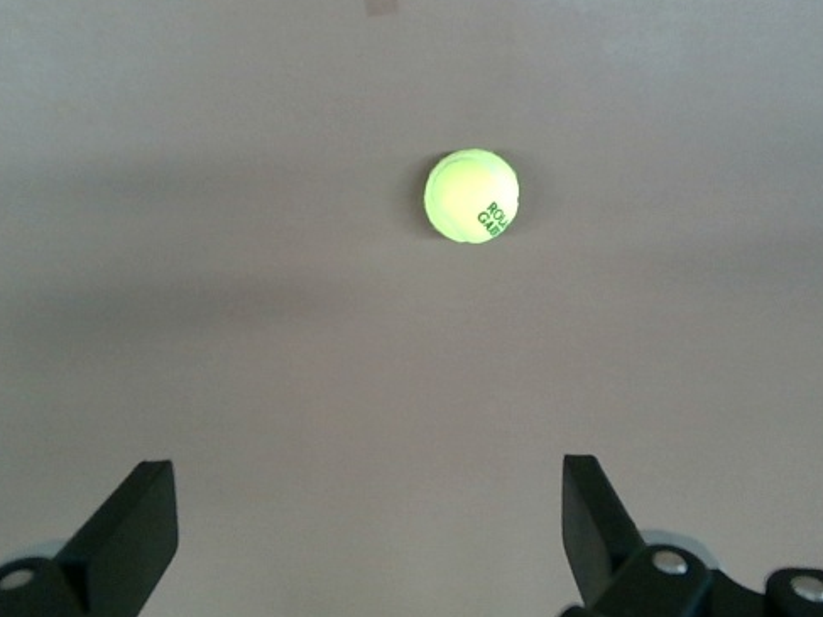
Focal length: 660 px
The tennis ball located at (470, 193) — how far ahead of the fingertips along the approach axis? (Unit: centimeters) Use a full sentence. To be level with the tennis ball located at (470, 193), the gripper must still advance 30.4 centimeters.
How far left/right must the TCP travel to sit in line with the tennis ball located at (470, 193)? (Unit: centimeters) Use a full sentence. To be in line with the tennis ball located at (470, 193), the fingertips should slide 4.9 centimeters to the right.
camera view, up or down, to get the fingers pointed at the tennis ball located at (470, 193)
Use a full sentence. In the camera picture, the vertical way to aim at the tennis ball located at (470, 193) is up.
